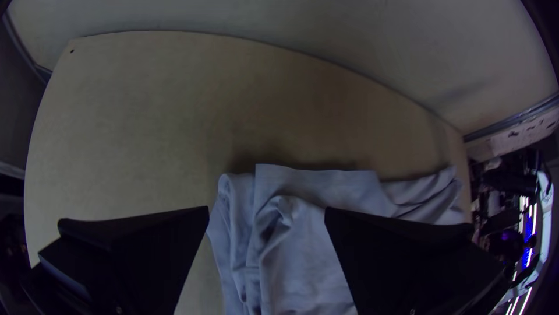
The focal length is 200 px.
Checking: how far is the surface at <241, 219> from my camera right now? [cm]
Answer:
About 16.8 centimetres.
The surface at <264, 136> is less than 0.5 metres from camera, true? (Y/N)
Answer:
Y.
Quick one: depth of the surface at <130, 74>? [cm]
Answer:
Around 17.8 centimetres.
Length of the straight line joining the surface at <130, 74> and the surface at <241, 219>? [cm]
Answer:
~20.4 centimetres
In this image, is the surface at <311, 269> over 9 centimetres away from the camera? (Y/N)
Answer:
Y.
